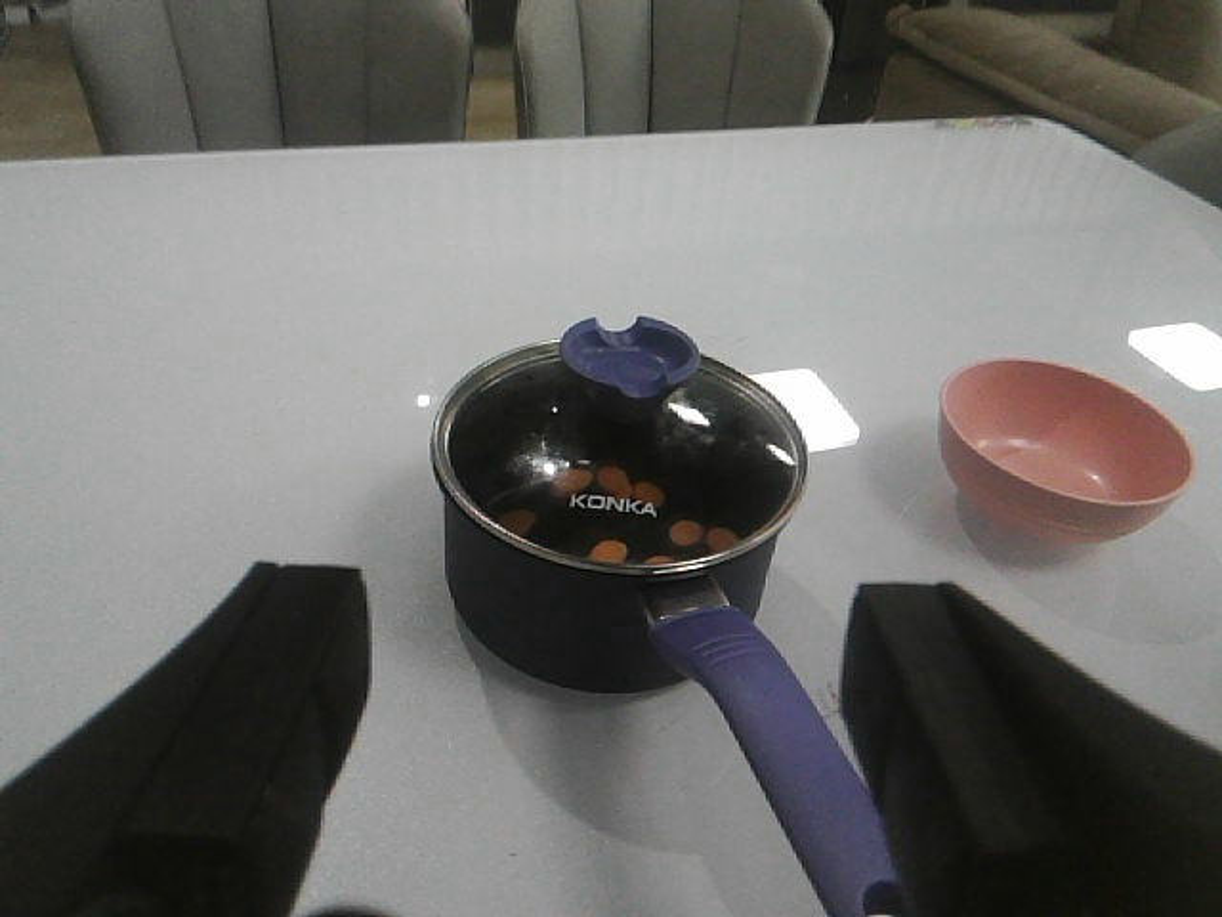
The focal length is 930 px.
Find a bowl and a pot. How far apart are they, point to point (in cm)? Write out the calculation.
Bowl: pixel (1054, 449), depth: about 55.6 cm
Pot: pixel (621, 476), depth: about 39.0 cm
Gap in the image plane: about 25.7 cm
Depth gap = 55.6 - 39.0 = 16.6 cm
Total distance = sqrt(gap in the image plane^2 + depth gap^2) = sqrt(25.7^2 + 16.6^2) = 30.6 cm
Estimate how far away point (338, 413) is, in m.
0.562
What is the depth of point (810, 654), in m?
0.441
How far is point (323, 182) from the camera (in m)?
0.814
